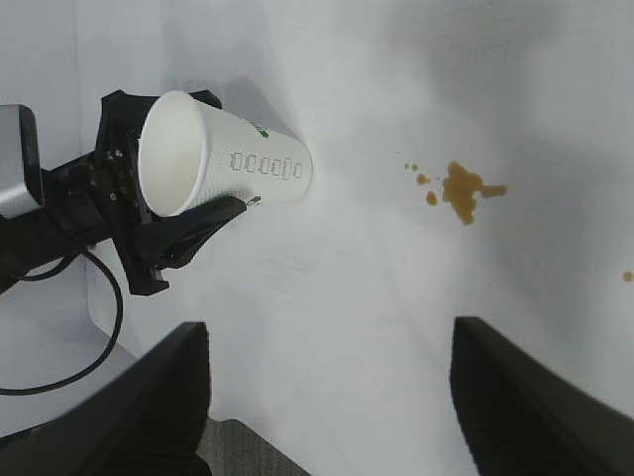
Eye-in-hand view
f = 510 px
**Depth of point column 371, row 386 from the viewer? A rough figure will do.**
approx. 370 millimeters

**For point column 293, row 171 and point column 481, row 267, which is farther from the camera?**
point column 293, row 171

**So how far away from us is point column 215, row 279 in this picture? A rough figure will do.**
approx. 500 millimeters

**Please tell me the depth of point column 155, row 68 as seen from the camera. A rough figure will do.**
approx. 557 millimeters

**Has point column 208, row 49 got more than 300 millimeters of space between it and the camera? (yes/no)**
yes

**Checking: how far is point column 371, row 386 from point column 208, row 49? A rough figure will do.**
approx. 339 millimeters

